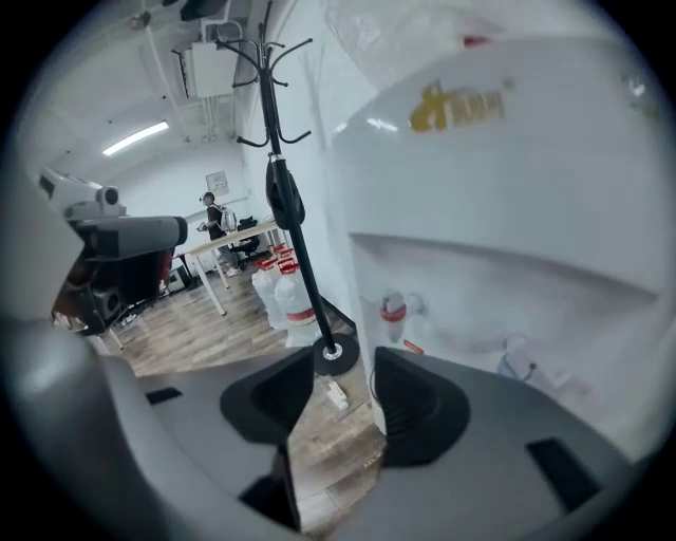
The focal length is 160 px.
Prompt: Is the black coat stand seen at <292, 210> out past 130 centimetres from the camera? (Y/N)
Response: N

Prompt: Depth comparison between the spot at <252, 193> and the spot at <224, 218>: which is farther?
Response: spot at <252, 193>

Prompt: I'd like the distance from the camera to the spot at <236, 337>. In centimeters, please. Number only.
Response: 112.6

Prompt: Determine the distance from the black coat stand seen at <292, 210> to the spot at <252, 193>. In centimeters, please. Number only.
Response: 297.2

